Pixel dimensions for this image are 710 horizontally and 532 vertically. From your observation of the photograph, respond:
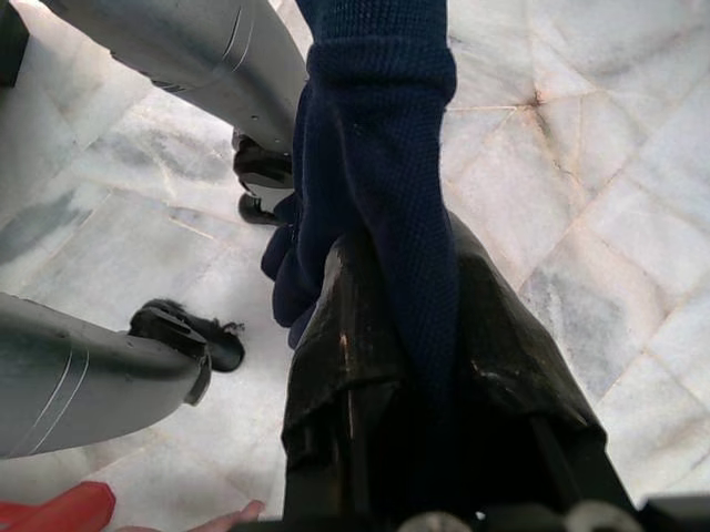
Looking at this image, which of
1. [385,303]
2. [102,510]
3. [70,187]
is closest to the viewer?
[385,303]

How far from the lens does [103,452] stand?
27.78 inches

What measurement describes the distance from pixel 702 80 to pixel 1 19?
4.363ft

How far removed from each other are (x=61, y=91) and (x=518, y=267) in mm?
893

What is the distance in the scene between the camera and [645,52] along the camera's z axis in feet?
2.945

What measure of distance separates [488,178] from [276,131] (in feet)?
1.796

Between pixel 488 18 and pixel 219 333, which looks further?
pixel 488 18

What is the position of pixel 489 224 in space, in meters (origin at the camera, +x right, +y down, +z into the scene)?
(0.244, -0.066, 0.811)

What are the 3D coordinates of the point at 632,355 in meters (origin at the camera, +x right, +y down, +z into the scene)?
(0.492, 0.168, 0.789)

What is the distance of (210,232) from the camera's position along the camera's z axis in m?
0.767

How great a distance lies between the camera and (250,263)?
759mm

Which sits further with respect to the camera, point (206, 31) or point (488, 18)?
point (488, 18)

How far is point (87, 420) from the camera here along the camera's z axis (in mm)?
295

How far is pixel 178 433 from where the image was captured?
2.331ft

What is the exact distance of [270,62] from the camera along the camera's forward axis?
0.309 m

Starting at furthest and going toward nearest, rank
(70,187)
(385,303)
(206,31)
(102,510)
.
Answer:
(70,187) > (102,510) > (206,31) > (385,303)

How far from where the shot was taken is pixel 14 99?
81.4cm

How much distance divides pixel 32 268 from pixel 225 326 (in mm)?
344

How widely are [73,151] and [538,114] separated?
0.861 m

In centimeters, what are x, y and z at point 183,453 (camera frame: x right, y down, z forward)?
(-27.3, 30.8, 70.7)

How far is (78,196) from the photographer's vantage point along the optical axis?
776 mm

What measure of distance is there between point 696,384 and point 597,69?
61.9 centimetres

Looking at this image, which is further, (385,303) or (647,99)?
(647,99)
